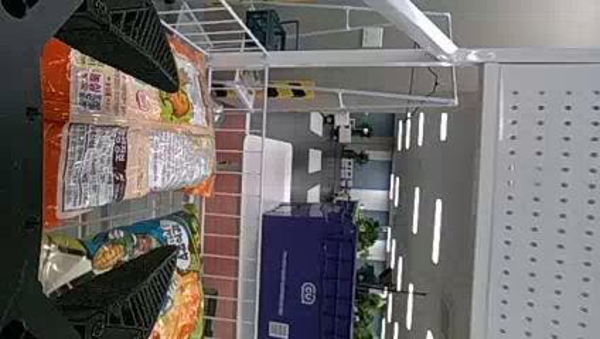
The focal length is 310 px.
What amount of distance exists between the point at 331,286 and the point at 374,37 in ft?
5.145

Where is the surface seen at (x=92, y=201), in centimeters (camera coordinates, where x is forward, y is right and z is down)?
(18.8, -12.8, 2.0)

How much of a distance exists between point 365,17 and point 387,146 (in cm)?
1014.8

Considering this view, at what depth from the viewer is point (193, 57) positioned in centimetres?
31.3

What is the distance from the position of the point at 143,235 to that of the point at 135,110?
0.109 metres

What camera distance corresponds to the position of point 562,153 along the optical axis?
0.314 m

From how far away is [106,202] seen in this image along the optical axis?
19.7cm

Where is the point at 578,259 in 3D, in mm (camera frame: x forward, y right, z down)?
(315, 289, 95)

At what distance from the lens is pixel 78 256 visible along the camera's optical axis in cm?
20.6

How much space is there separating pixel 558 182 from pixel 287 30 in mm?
1923

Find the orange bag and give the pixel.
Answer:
[133, 133]

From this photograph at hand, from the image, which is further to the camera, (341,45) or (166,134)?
(341,45)

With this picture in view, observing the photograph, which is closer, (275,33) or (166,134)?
(166,134)

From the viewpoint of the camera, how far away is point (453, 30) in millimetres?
1827

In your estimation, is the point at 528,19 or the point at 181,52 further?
the point at 528,19

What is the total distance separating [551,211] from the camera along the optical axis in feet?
1.038

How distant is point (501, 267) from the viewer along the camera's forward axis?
0.326 meters

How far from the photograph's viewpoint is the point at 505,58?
12.70 inches
